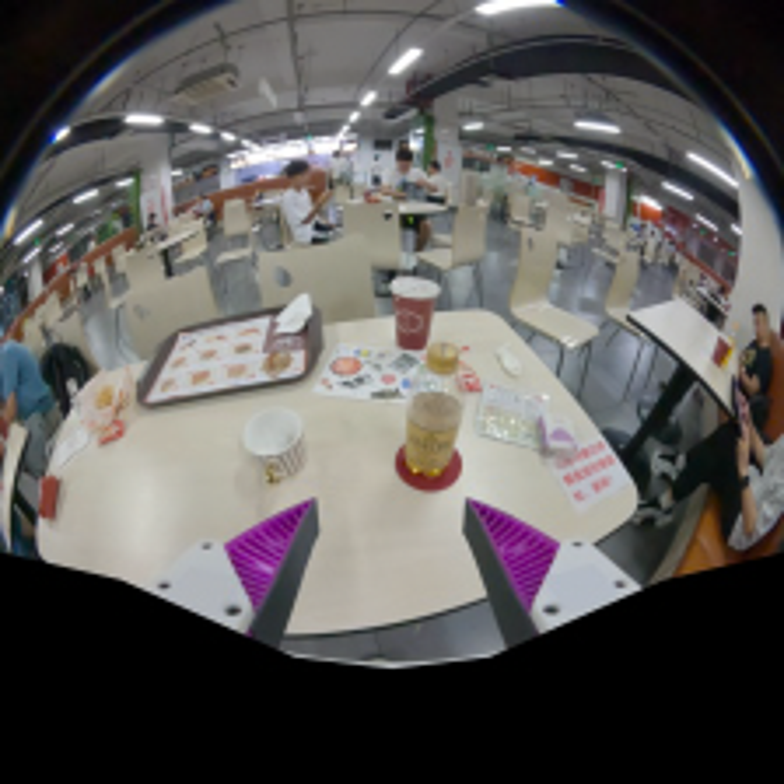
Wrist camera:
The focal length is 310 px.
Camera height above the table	33.5 cm
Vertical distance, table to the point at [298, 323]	2.7 cm
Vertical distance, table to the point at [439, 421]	10.9 cm
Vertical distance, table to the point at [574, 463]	0.0 cm
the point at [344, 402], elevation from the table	0.0 cm
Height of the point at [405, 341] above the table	2.2 cm
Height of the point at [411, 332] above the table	4.7 cm
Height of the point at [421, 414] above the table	11.1 cm
